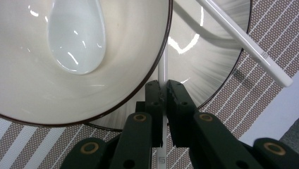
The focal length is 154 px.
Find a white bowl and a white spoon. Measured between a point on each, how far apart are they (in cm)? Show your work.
White bowl: at (116, 53), depth ≈ 13.9 cm
White spoon: at (75, 36), depth ≈ 12.9 cm
Difference in the image plane ≈ 3.5 cm
Depth difference = 13.9 − 12.9 = 1.0 cm
Distance = √(difference in the image plane² + depth difference²) = √(3.5² + 1.0²) = 3.6 cm
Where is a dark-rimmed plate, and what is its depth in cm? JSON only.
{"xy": [207, 63], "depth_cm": 13.3}
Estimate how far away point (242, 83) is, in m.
0.15
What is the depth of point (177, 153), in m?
0.16
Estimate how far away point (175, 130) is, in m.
0.08
